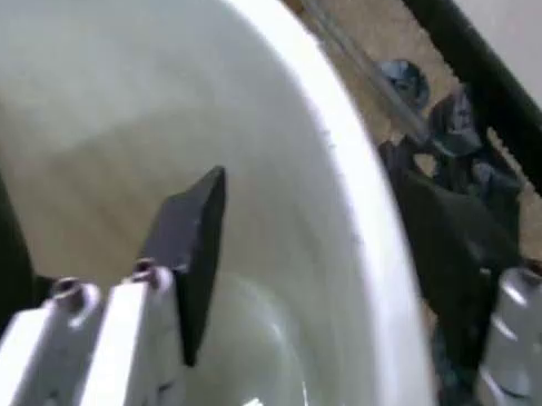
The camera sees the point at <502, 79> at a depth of 13.4 in.
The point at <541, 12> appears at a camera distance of 11.2 in.
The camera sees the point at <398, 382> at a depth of 2.8 in.
